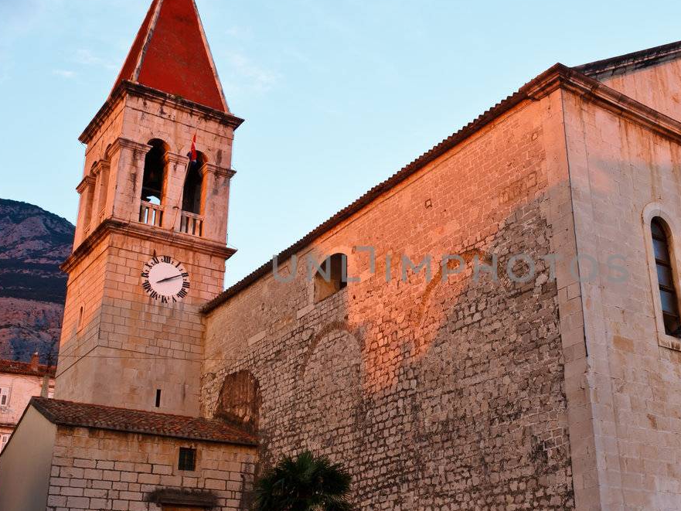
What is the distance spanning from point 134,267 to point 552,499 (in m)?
16.5

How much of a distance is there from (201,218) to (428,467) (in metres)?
14.6

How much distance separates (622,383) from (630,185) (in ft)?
12.4

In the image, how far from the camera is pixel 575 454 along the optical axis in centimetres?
1202

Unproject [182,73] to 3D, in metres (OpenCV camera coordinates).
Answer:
(-5.11, -5.93, 29.85)

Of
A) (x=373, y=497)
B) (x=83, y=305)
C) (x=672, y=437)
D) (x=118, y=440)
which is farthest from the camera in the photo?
(x=83, y=305)

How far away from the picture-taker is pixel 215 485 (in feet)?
69.2

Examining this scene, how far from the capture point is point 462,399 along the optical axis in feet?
48.1

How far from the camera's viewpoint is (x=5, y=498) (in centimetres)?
2171

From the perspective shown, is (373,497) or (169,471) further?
(169,471)

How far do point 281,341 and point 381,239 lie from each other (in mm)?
4517

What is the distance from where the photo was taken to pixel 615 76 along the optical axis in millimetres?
15481

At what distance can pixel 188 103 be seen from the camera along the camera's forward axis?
93.9 feet

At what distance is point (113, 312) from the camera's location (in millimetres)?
25083

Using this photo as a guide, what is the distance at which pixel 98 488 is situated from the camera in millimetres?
19650

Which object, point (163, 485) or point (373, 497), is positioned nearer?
point (373, 497)

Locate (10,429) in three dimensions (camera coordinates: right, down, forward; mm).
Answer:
(-18264, 9730, 51961)

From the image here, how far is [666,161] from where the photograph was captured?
15414mm

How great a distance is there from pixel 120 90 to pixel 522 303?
58.8 ft

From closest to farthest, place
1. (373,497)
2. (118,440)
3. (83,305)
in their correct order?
1. (373,497)
2. (118,440)
3. (83,305)

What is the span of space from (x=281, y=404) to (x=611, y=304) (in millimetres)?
9973

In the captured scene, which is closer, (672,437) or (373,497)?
(672,437)

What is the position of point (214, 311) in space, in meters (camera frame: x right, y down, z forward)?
(-3.55, 1.62, 25.93)
